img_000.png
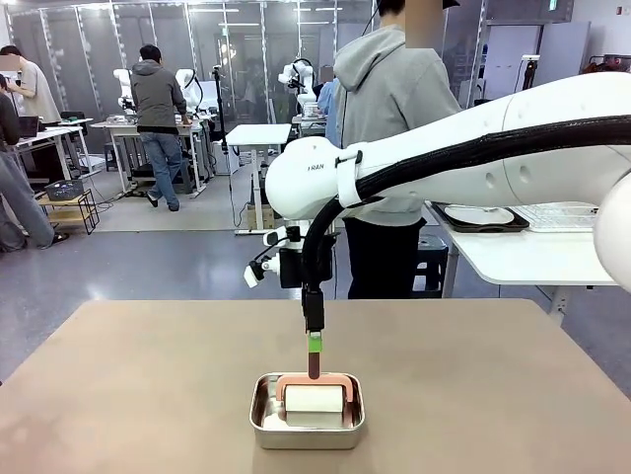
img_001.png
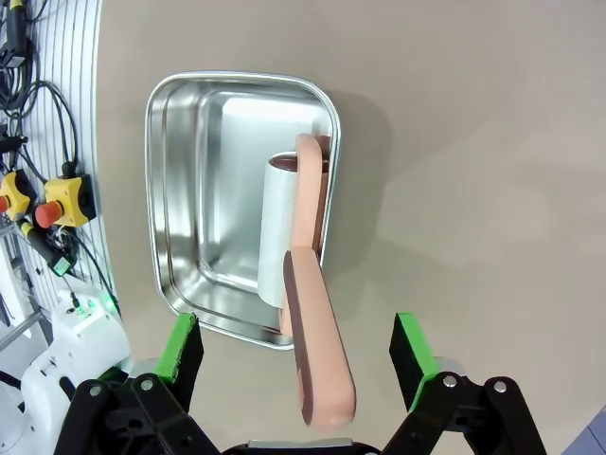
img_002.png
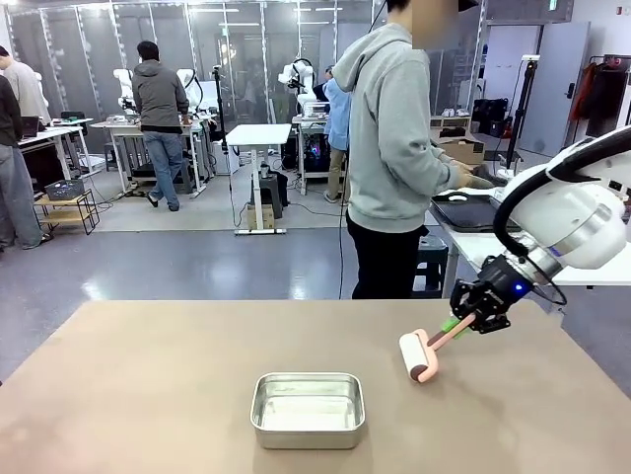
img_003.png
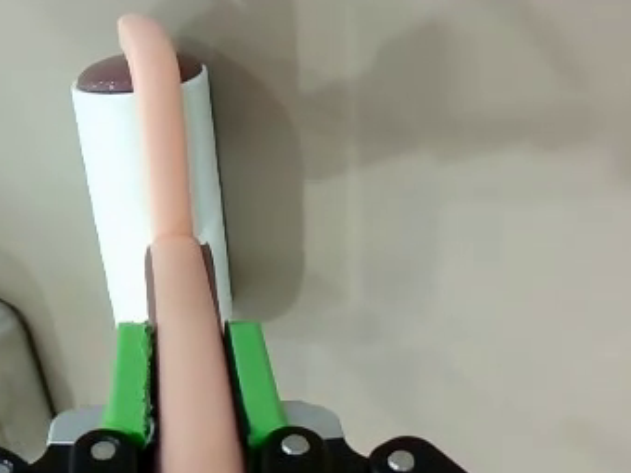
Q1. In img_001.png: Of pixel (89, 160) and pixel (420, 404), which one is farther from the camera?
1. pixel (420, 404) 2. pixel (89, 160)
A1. 2

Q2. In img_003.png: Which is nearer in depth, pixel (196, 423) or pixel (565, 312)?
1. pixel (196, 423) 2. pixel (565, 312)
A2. 1

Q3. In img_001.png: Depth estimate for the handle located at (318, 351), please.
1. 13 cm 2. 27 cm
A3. 1

